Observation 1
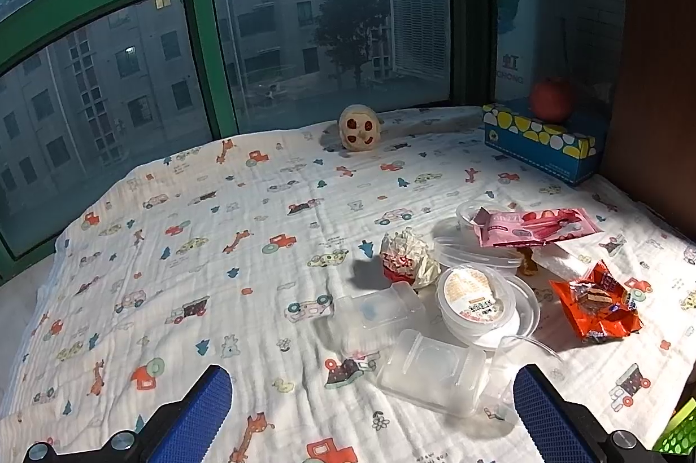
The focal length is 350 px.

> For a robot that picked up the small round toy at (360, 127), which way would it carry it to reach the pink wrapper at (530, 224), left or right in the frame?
right
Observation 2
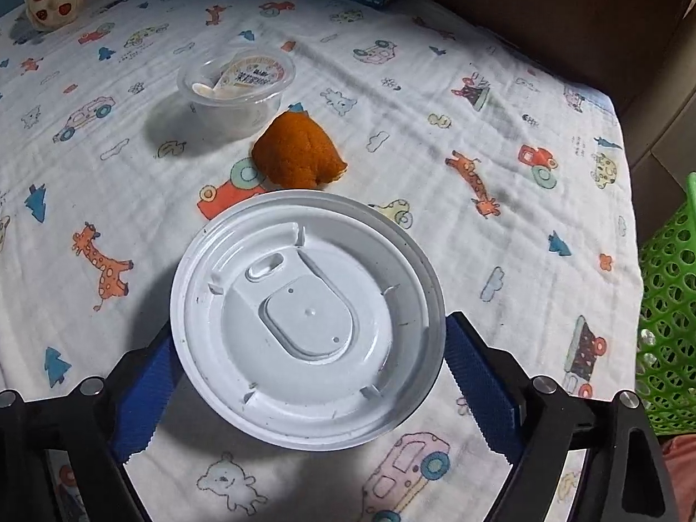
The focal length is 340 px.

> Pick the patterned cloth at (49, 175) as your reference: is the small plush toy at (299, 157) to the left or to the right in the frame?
right
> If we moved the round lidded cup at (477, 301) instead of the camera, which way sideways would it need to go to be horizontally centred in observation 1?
left
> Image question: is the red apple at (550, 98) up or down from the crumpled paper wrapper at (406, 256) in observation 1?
up
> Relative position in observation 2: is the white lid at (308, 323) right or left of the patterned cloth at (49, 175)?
right
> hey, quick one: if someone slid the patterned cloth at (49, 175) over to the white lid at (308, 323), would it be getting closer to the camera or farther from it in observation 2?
closer
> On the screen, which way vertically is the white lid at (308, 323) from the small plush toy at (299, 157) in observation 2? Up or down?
down
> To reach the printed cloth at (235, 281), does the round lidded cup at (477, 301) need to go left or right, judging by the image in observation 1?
left
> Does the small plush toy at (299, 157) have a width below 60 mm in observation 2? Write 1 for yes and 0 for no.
1
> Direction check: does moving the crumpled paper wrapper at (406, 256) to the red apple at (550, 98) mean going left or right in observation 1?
right
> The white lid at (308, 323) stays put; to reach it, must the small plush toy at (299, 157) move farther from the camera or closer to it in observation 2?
closer
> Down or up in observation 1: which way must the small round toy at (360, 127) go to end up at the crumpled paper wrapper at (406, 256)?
down
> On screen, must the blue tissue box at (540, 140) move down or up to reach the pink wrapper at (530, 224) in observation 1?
down
